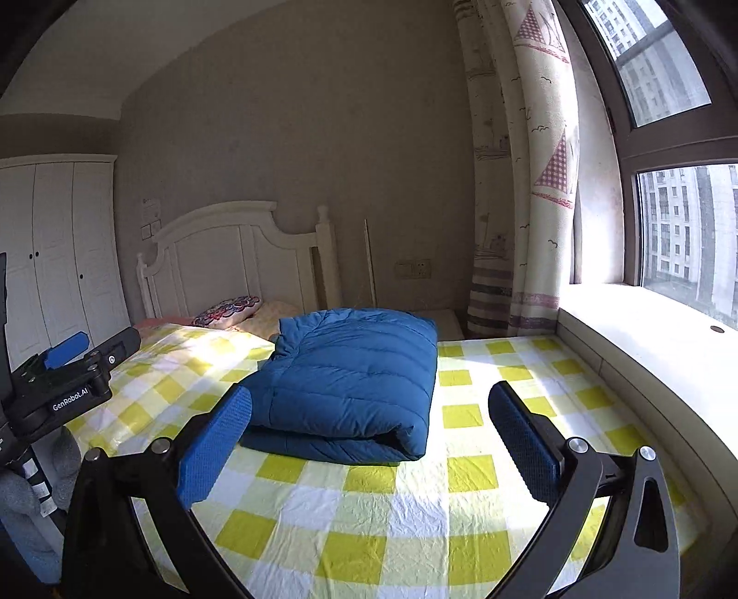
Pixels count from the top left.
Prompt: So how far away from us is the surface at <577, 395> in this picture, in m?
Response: 0.349 m

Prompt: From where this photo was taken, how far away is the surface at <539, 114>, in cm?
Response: 42.3 cm

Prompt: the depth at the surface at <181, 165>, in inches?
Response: 53.5 in

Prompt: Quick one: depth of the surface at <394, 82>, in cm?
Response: 105.8 cm

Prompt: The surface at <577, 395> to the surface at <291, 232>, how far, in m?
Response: 1.337 m

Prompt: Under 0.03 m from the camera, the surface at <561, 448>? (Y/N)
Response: N

